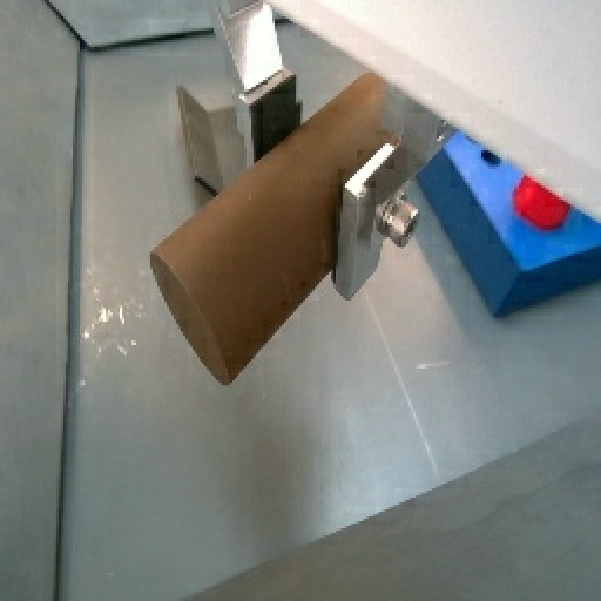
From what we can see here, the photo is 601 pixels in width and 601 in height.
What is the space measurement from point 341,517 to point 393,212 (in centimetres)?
18.7

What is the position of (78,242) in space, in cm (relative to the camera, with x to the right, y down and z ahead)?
(-20.6, -4.1, 34.7)

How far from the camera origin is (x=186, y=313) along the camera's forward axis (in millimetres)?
108

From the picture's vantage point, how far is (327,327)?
31.1cm

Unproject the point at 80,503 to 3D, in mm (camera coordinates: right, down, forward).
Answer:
(-143, 103, 244)

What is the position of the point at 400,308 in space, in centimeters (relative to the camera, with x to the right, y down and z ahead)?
(9.4, 0.6, 32.2)

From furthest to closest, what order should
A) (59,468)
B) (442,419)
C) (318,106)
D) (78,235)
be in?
1. (318,106)
2. (78,235)
3. (442,419)
4. (59,468)

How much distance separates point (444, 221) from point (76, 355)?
1.132 feet

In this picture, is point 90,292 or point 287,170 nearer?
point 287,170

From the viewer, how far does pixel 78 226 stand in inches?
14.04

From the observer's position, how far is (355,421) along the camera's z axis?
0.901 ft

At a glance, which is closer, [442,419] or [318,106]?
[442,419]

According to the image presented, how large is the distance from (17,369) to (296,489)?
0.204 meters

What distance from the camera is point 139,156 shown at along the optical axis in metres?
0.405

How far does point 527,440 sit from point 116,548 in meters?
0.293

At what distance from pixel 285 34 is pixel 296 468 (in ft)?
1.547

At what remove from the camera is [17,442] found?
0.234 meters

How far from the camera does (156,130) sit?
427 mm

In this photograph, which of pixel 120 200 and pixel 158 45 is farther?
pixel 158 45

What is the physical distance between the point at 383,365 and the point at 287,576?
140 millimetres

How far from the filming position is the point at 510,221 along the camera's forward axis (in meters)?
0.302

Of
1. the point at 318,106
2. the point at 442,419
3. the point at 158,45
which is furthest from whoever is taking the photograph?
the point at 158,45

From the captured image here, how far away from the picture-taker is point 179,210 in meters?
0.369
